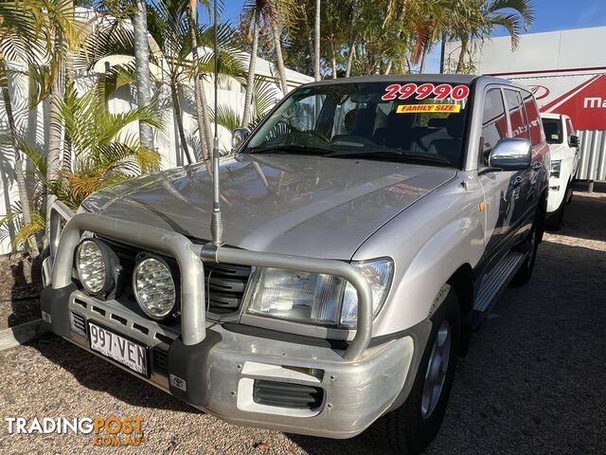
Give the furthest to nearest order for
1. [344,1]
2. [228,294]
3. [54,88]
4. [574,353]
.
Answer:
[344,1], [54,88], [574,353], [228,294]

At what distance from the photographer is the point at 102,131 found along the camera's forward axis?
4449 millimetres

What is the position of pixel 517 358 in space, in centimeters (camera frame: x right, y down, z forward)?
(148, 90, 335)

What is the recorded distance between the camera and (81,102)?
434 centimetres

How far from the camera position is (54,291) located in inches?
91.0

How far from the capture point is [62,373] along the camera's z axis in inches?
120

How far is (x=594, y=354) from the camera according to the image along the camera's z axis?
346 cm

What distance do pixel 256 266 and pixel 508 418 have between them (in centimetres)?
178

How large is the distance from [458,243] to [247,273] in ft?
3.40

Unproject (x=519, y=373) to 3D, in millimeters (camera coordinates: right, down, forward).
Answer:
(1404, 950, 3156)

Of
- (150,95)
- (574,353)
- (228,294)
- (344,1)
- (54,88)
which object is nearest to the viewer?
(228,294)

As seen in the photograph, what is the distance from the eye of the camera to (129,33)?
5.84 meters

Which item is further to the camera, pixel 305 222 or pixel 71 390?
pixel 71 390

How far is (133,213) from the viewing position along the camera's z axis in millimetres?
2275

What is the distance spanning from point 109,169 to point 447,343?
3.43 meters

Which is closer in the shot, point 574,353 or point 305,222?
point 305,222

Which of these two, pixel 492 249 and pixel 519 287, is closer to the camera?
pixel 492 249

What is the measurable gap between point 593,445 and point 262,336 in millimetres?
1884

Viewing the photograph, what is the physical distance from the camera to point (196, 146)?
24.6 ft

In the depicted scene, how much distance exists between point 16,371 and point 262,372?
2141 millimetres

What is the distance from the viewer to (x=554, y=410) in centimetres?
276

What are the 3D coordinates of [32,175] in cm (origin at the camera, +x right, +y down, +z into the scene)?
(-273, -52, 491)

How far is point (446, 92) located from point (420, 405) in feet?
6.50
